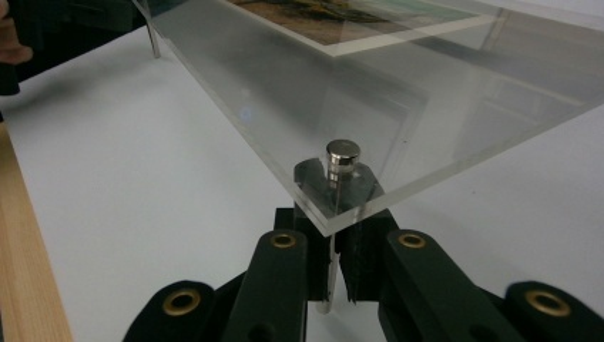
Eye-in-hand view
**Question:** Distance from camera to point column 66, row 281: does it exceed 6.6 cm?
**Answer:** Yes.

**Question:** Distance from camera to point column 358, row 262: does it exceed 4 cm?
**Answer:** Yes.

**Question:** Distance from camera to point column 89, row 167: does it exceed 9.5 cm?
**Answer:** Yes.

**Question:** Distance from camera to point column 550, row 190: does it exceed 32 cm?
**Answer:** No.

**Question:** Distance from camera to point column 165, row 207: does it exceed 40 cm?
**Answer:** No.

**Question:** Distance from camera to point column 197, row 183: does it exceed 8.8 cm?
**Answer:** Yes.

